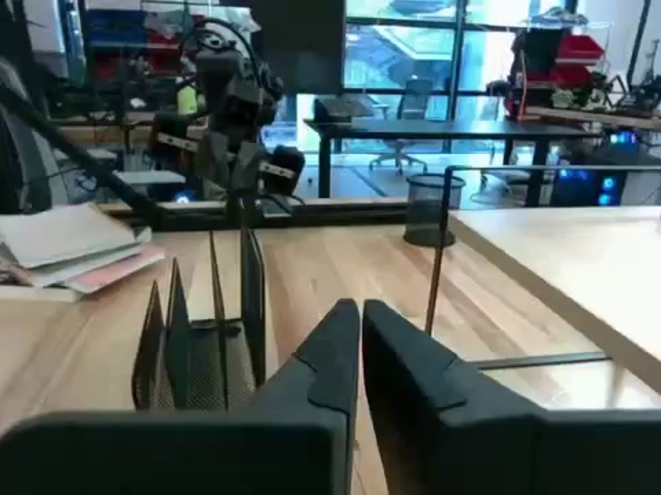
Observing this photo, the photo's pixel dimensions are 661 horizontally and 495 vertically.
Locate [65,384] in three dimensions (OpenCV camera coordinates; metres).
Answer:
(-0.206, 0.106, 0.344)

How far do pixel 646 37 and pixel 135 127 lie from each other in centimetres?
304.1

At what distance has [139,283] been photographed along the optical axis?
0.51 m

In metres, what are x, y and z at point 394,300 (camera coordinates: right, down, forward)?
(0.070, 0.058, 0.490)

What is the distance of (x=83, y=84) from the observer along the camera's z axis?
1.49m

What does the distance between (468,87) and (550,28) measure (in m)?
0.47

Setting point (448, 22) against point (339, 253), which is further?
point (448, 22)

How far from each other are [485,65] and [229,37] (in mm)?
2197

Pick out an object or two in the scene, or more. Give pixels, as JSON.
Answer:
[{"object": "pale wooden board", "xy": [632, 288]}]

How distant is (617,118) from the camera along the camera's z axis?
1.90 m

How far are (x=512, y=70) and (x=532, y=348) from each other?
2033 millimetres

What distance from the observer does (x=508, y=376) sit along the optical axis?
37.3 cm

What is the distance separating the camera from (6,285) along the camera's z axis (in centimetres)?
47.7

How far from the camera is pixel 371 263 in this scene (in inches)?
22.85

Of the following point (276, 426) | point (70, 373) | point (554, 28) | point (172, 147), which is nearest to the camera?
point (276, 426)

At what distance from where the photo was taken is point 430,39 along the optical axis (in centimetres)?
233.9

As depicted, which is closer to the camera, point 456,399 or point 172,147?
point 456,399

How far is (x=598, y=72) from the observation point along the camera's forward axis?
2132mm
